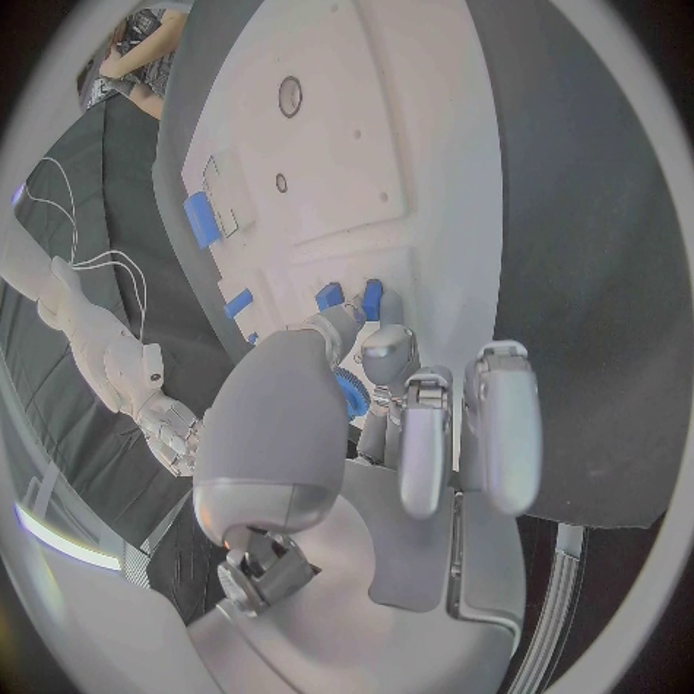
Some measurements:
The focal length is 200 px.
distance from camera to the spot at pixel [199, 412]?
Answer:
1047 mm
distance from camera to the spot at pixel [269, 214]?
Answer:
159 mm
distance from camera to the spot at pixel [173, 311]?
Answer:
734 mm
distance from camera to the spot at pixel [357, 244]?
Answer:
126 mm
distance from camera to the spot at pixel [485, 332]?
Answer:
104 mm
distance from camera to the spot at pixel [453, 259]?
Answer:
96 mm
